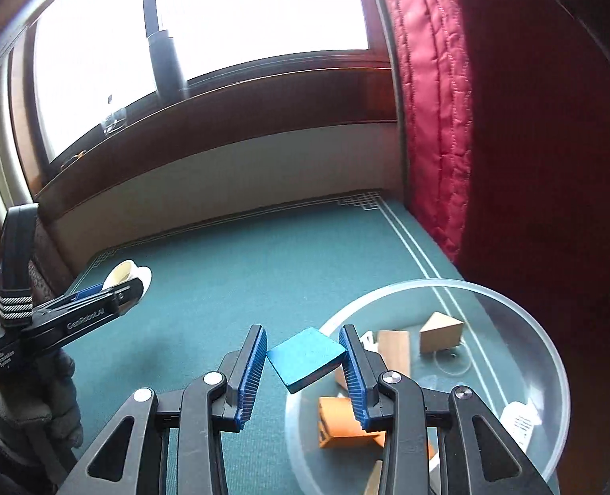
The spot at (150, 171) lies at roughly 41.8 centimeters from the camera.
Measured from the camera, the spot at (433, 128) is 24.0 centimeters away.
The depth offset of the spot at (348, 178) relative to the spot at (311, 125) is 6.8 centimeters.
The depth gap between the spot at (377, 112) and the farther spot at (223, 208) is 10.2 centimeters.
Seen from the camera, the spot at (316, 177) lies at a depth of 46.1 centimeters.
